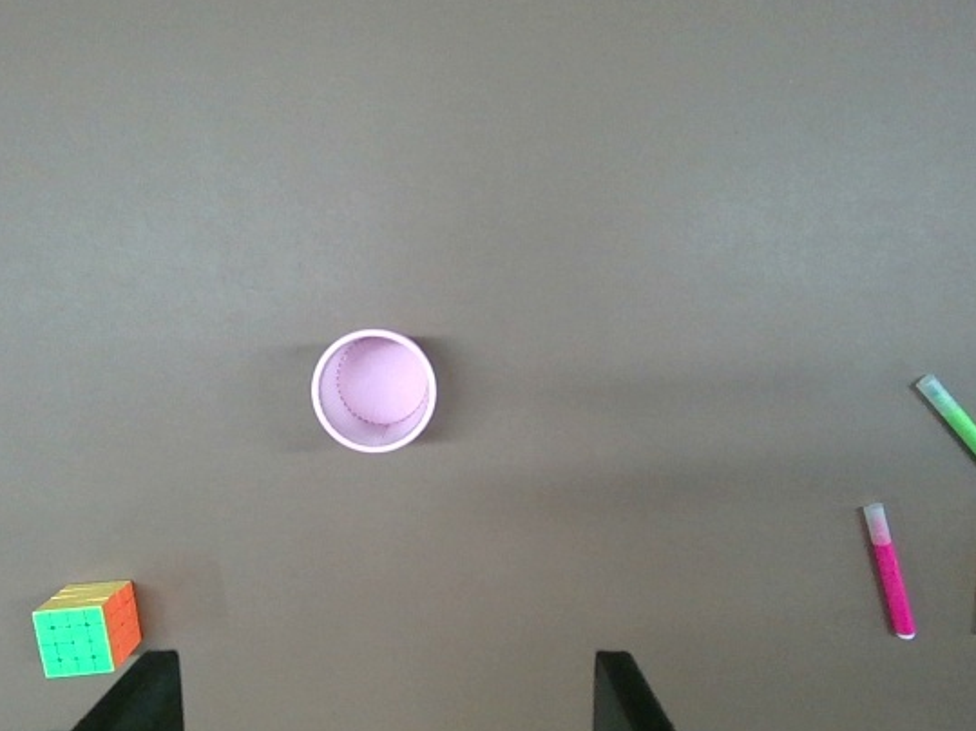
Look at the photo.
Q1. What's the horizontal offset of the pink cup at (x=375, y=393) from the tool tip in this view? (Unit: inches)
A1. left: 1.5

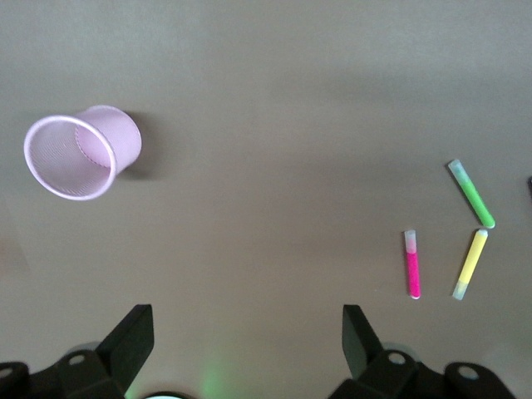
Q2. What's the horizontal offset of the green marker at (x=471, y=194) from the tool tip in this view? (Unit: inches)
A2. right: 11.9

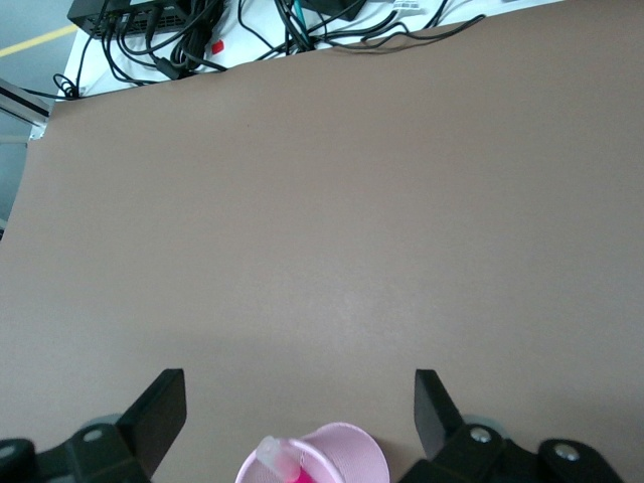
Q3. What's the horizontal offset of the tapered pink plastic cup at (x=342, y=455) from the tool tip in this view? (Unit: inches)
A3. right: 0.9

